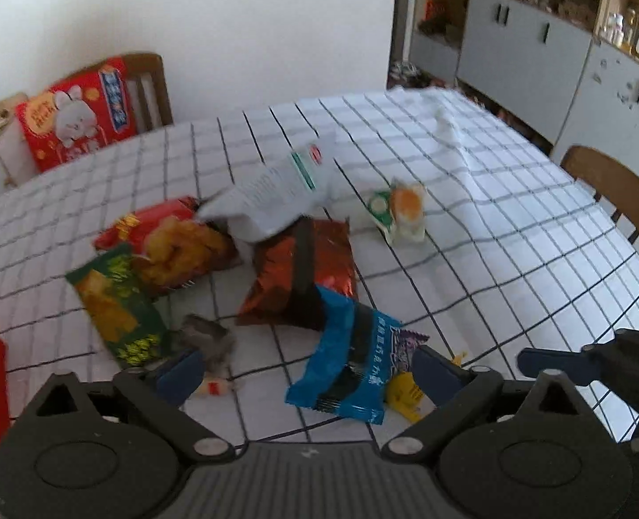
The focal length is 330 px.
Question: please estimate depth for the white pouch seen at <272, 192>
Answer in millimetres. Digits only.
Answer: 226

Question: whats closer to the camera the green packet seen at <113, 307> or the checked tablecloth seen at <489, 223>
Answer: green packet

Question: Now find how far the green packet seen at <113, 307> is from the checked tablecloth seen at <489, 223>. Answer in millimetres. Digits only.
Answer: 334

Question: What's the depth to the surface at <291, 381> (millimetres)? Digits only.
Answer: 207

Question: whats closer to the camera the surface at <329, 343> or the surface at <352, 222>
Answer: surface at <329, 343>

Question: From the camera's point of view, which is nearer: the blue packet seen at <343, 364> or the surface at <486, 60>?
Answer: blue packet seen at <343, 364>

Question: Measure how far the white pouch seen at <272, 192> and the red chip bag seen at <175, 240> are from each other. Answer in millimetres. Digits only.
Answer: 76

